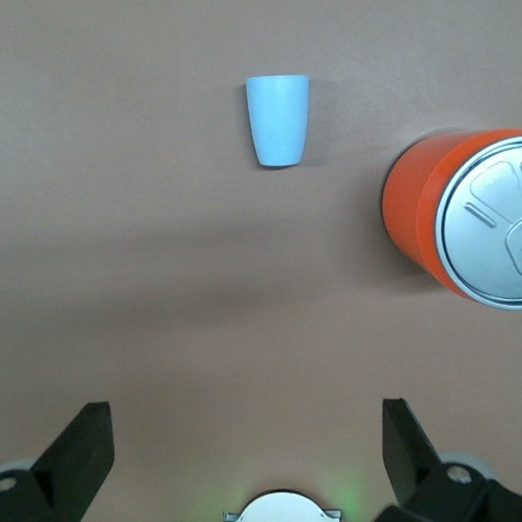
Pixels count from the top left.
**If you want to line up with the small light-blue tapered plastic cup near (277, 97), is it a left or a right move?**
Right

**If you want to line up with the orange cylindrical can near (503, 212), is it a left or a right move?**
Right

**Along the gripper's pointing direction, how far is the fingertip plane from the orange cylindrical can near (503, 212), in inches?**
10.1 in

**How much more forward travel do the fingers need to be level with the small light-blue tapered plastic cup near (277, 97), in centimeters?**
39.8 cm

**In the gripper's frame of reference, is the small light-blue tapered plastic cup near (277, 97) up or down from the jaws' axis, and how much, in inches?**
Up: 7.1 in

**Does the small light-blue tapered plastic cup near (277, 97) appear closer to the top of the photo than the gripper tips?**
Yes

